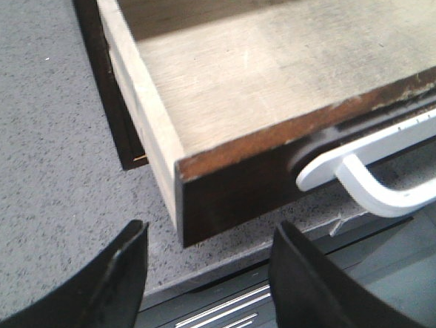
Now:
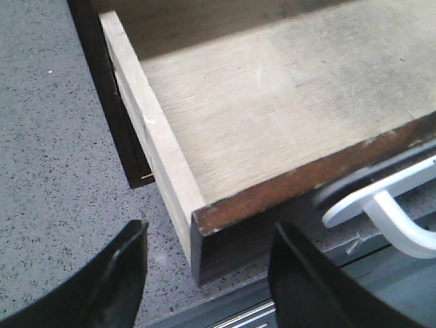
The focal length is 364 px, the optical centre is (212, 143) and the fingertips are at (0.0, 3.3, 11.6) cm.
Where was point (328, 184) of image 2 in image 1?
[298, 143]
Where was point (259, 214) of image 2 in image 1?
[235, 164]
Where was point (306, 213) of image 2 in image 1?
[282, 178]
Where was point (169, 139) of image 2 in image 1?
[158, 105]
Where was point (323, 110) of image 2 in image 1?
[305, 90]
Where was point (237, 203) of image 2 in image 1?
[215, 155]
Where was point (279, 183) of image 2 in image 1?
[254, 138]
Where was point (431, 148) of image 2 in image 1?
[396, 117]
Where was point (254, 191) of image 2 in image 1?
[231, 145]
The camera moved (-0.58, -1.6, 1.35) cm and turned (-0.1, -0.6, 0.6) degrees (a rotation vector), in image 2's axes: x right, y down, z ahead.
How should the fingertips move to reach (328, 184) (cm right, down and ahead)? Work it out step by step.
Same point in image 1: (298, 143)
Lens distortion: small
With the camera's turn undone = (298, 143) rotated by (0.1, 0.6, -0.6) degrees = (302, 141)
Parallax in y = 141 - 184 = -43 px
Pixels from centre = 141 - 143 = -2 px
Depth = (focal length * move down - pixels from centre * move ahead) / parallax = (364 * (-1.6) - (-2) * 1.35) / (-43) = (-582.4 - (-2.7)) / (-43) = -579.7 / (-43) = 13.5 cm
Right of the camera = (x - centre x) * depth / focal length = (328 - 212) * 13.5 / 364 = 4.3 cm
Down from the camera = (y - centre y) * depth / focal length = (184 - 143) * 13.5 / 364 = 1.5 cm
From the fingertips = (right, down, depth) - fingertips = (4.3, 1.5, 13.5) - (0.0, 3.3, 11.6) = (4.3, -1.8, 1.9) cm
Between the fingers? no
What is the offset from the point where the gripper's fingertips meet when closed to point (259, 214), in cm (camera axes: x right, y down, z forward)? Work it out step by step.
Same point in image 1: (235, 164)
Lens distortion: small
With the camera's turn undone = (235, 164) rotated by (0.1, 0.6, -0.6) degrees = (239, 163)
Parallax in y = 163 - 214 = -51 px
Pixels from centre = 163 - 143 = 20 px
Depth = (focal length * move down - pixels from centre * move ahead) / parallax = (364 * (-1.6) - 20 * 1.35) / (-51) = (-582.4 - 27) / (-51) = -609.4 / (-51) = 11.9 cm
Right of the camera = (x - centre x) * depth / focal length = (259 - 212) * 11.9 / 364 = 1.5 cm
Down from the camera = (y - centre y) * depth / focal length = (214 - 143) * 11.9 / 364 = 2.3 cm
From the fingertips = (right, down, depth) - fingertips = (1.5, 2.3, 11.9) - (0.0, 3.3, 11.6) = (1.5, -1.0, 0.3) cm
Between the fingers? maybe
